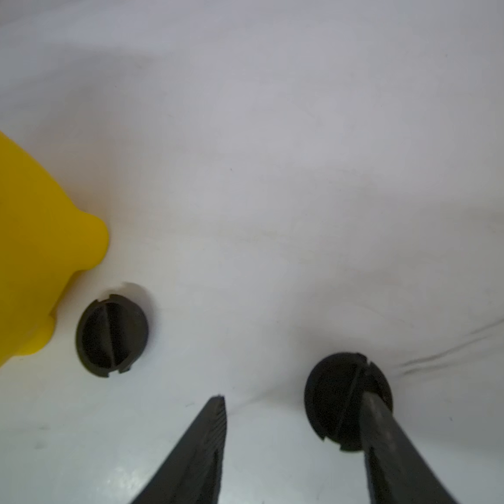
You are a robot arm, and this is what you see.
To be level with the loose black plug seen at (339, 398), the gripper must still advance 2 centimetres.
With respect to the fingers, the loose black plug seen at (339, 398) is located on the right.
